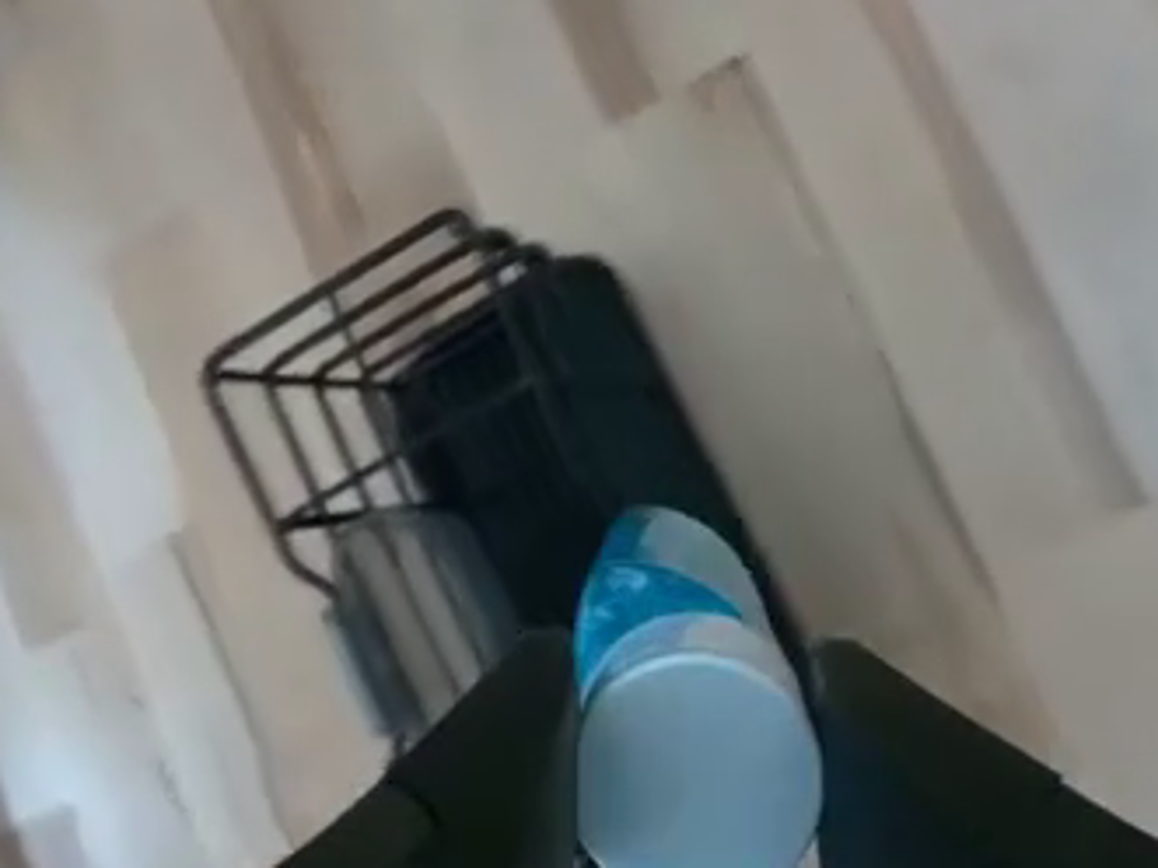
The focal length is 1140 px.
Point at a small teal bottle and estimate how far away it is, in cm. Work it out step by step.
Position in the image: (687, 719)
Edges: (582, 707), (806, 707)
Apparent size = 806 - 582 = 224 px
Physical size ≈ 1.8 cm
Distance from the camera = focal length * physical size / apparent size = 1140 * 1.8 / 224 = 9.2 cm
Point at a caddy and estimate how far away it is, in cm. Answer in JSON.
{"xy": [470, 421], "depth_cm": 30.8}
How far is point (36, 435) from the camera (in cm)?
37.9
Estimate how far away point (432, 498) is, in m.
0.316
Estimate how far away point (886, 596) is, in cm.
29.0
